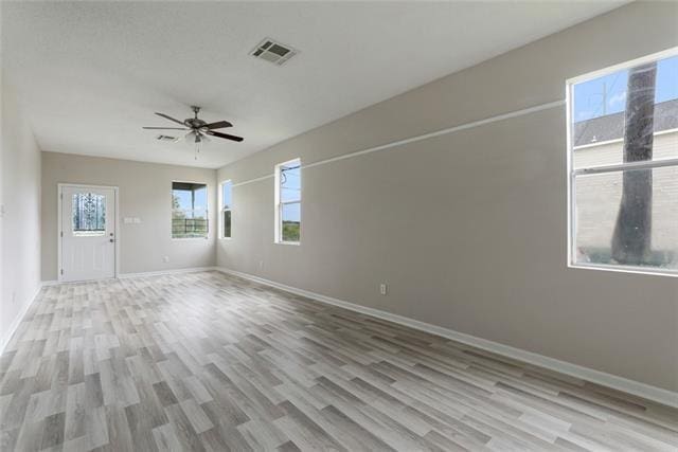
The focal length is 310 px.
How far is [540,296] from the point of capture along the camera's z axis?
2.80 meters

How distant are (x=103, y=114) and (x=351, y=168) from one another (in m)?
3.71

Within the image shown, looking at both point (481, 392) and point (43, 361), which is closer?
point (481, 392)

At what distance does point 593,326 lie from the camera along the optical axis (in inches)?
98.9

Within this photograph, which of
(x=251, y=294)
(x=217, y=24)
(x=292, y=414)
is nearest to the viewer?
(x=292, y=414)

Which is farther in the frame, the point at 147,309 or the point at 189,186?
the point at 189,186

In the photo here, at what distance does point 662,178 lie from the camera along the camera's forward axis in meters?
2.31

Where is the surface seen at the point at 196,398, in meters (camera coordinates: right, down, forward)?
(-1.02, 1.23, 2.25)

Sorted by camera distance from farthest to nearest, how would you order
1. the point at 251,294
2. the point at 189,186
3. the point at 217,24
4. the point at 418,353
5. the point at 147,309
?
the point at 189,186 → the point at 251,294 → the point at 147,309 → the point at 418,353 → the point at 217,24

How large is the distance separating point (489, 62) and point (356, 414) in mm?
3373

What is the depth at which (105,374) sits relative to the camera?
104 inches

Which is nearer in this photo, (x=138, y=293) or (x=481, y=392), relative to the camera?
(x=481, y=392)

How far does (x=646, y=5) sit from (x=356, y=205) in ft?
10.8

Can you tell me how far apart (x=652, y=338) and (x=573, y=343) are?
0.49 metres

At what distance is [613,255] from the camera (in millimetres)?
2518

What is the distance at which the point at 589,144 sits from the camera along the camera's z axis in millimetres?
2637

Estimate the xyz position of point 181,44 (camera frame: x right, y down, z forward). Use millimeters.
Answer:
(-1427, -1643, 2855)

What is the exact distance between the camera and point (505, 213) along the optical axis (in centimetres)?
301

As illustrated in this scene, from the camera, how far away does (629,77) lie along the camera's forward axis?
2.48 m

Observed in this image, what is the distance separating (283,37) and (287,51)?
22 cm

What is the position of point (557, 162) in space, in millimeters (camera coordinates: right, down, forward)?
(1870, -543, 2691)

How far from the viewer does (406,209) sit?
388 centimetres

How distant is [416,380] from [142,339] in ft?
9.57
